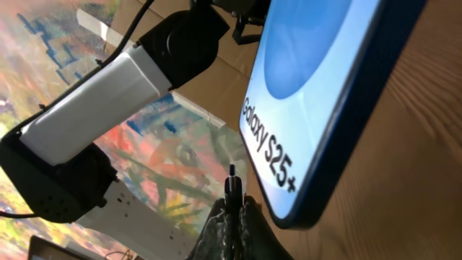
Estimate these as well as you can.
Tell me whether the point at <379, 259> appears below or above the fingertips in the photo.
below
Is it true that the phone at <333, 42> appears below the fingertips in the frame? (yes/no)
no
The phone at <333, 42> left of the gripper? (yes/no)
no
